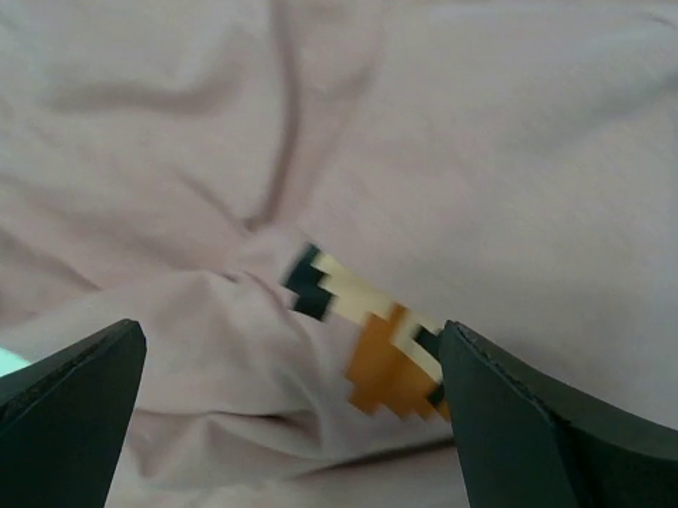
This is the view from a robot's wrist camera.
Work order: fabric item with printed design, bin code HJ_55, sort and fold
how far past point column 626, row 467 is the graphic located at column 374, row 334, depth-wise

14.9 centimeters

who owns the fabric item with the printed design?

Can't tell from the photo

Point column 200, row 71 and point column 481, row 483: which of them is farther from the lens?

Point column 200, row 71

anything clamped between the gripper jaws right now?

Nothing appears to be clamped

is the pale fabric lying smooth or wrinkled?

Wrinkled

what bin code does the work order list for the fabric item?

The work order lists bin code HJ_55.

